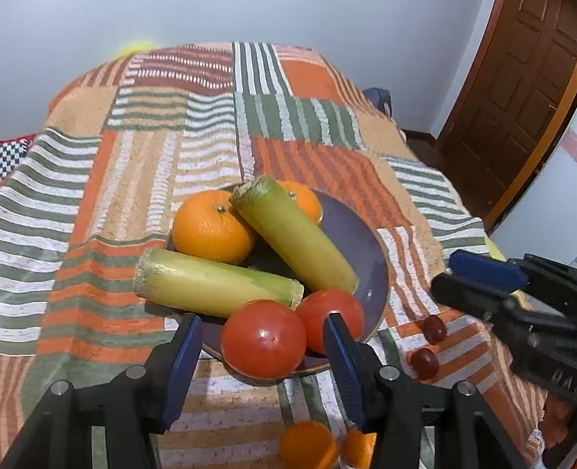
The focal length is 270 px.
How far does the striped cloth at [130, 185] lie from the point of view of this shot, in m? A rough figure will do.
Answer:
0.26 metres.
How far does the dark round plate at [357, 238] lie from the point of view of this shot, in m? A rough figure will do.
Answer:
0.26 metres.
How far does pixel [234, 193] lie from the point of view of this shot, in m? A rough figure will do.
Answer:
0.18 metres.
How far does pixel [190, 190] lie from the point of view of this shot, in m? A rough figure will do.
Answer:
0.27 metres.
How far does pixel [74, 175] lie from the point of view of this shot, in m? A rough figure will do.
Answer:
0.25 metres.
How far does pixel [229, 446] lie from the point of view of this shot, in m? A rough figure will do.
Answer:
0.13 metres.
